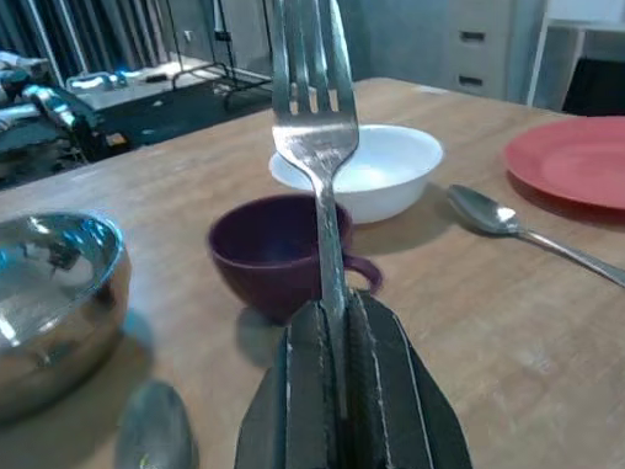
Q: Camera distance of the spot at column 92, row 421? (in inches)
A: around 10.7 inches
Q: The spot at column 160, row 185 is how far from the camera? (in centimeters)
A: around 56.7 centimeters
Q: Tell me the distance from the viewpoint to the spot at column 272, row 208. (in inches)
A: around 13.9 inches
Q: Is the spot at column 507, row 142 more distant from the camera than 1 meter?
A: no
